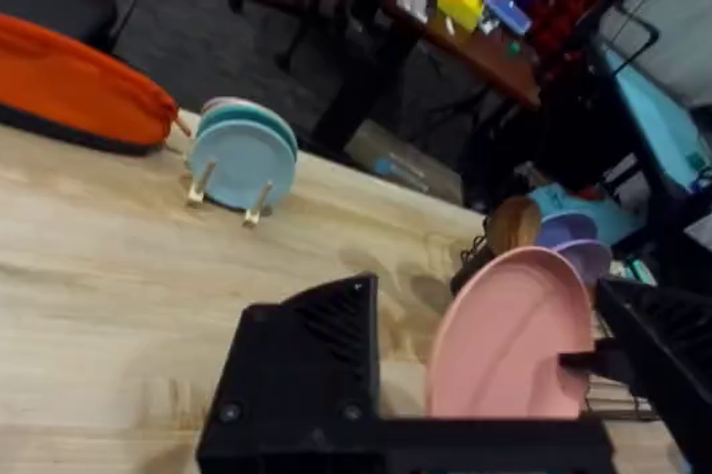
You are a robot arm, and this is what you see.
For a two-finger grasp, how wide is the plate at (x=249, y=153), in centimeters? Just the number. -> 11.3
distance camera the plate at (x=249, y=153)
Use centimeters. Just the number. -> 54.3
